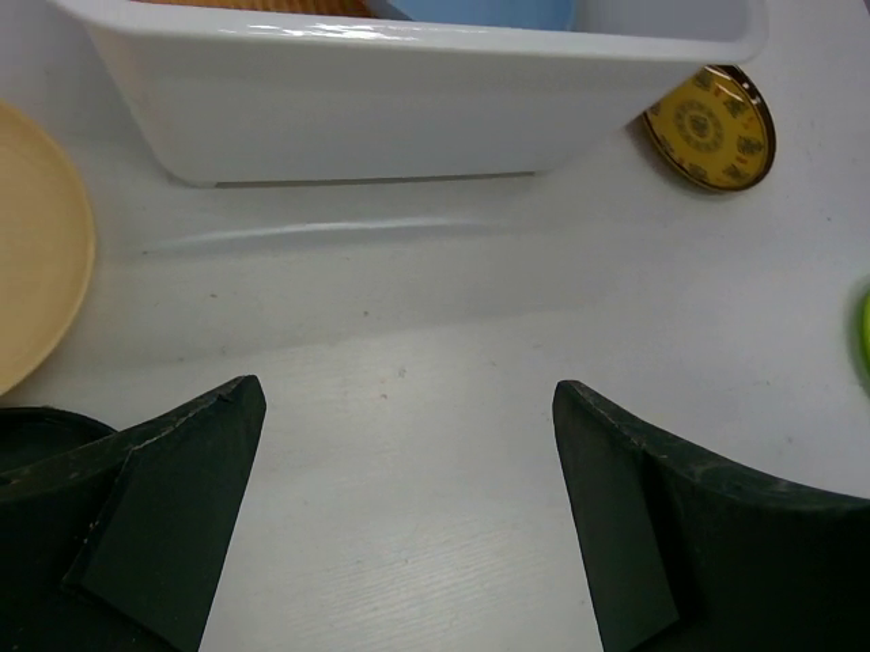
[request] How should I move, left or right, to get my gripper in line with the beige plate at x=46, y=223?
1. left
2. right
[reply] 1.
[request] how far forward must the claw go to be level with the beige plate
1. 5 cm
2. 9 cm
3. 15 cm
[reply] 3.
